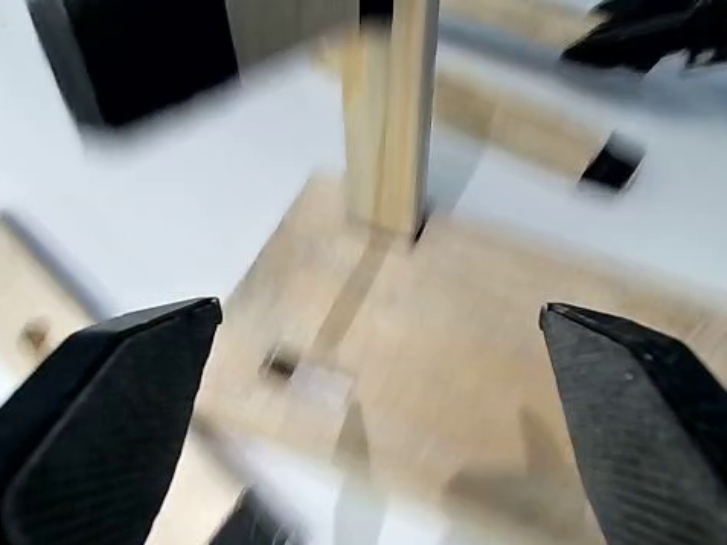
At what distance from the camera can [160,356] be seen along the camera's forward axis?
0.262 ft

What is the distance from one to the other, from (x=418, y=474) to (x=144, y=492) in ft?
0.426

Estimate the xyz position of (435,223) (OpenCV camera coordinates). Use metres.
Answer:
(0.038, -0.026, 0.240)

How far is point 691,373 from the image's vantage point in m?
0.061

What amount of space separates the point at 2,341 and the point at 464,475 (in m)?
0.212

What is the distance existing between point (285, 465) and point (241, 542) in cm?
3.7

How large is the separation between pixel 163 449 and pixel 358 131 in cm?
16.8

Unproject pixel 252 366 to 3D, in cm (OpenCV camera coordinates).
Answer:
(-4.9, 4.1, 20.5)

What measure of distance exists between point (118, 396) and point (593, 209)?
29.5cm

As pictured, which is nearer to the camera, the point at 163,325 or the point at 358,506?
the point at 163,325

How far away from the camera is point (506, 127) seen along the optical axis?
309 mm

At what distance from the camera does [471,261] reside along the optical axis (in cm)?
22.8

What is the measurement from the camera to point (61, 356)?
66mm

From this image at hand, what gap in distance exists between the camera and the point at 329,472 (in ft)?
0.617

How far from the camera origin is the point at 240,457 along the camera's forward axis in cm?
19.1

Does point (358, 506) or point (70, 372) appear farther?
point (358, 506)

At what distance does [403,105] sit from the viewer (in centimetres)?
19.8

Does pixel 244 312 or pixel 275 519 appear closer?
pixel 275 519

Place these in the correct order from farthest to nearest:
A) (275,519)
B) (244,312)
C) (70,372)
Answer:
(244,312) > (275,519) > (70,372)

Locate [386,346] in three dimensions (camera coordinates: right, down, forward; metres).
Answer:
(0.010, 0.034, 0.207)

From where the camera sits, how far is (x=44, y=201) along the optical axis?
271mm

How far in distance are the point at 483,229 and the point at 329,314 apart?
9.3 cm

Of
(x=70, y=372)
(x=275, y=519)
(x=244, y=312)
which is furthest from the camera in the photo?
(x=244, y=312)
